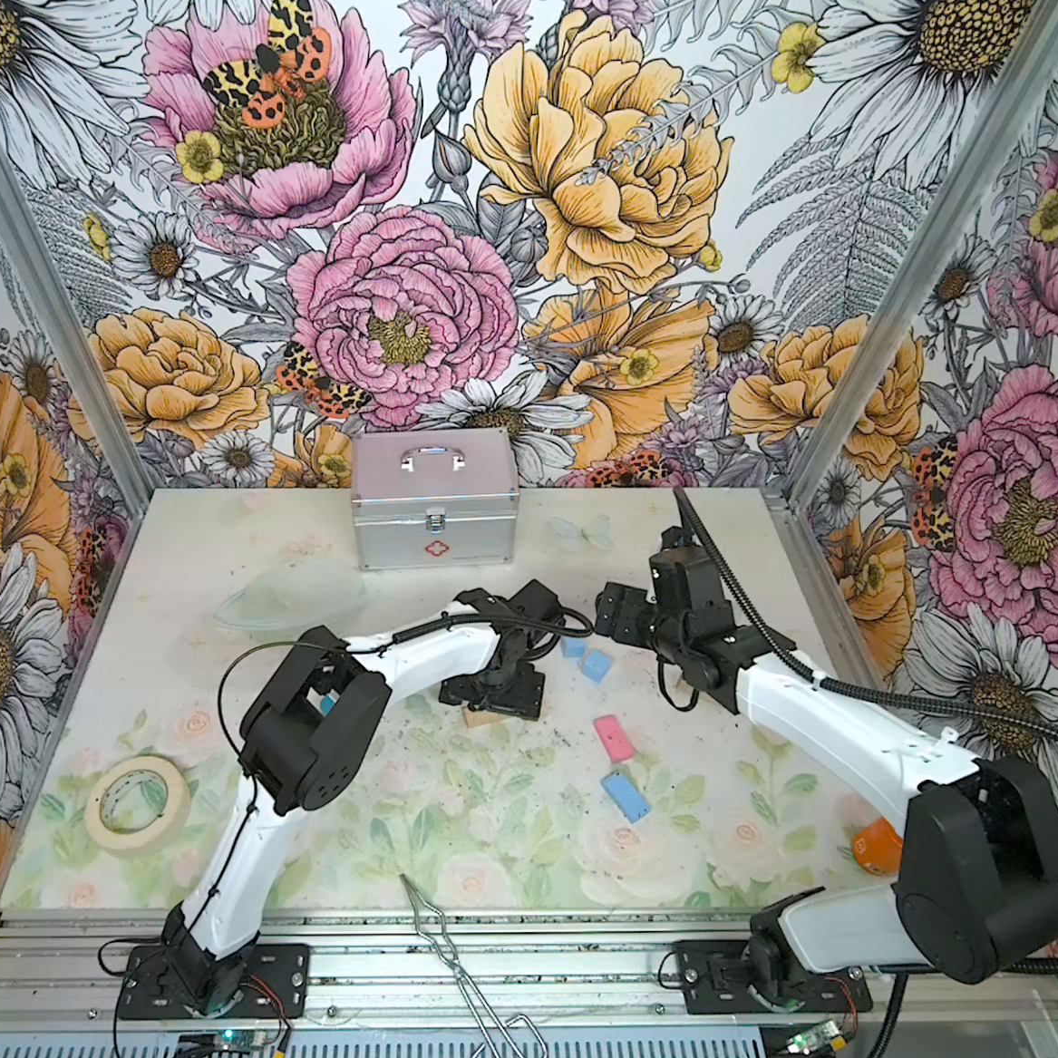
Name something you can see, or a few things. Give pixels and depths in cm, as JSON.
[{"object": "pink rectangular block", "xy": [620, 748], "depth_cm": 92.6}, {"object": "metal wire tongs", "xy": [428, 914], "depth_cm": 78.2}, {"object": "blue rectangular block", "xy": [634, 806], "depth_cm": 87.7}, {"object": "clear plastic bowl", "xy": [299, 593], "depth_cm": 111.2}, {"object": "silver aluminium case", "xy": [431, 500], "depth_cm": 102.1}]
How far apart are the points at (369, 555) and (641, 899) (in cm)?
60.7
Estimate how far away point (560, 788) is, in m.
0.90
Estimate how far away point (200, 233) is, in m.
0.91
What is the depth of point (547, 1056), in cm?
71.2
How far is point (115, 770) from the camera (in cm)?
87.6
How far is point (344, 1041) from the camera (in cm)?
72.1
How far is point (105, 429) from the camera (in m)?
1.11
